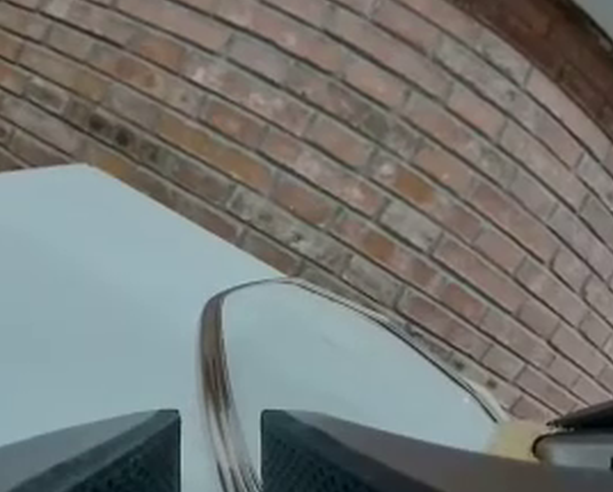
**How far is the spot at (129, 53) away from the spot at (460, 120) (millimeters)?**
595mm

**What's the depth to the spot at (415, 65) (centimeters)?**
55.7cm

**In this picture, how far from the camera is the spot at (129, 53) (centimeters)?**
51.3cm

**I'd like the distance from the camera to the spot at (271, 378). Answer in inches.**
10.9in

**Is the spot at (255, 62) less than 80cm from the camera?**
Yes

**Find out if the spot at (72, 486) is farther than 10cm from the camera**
No

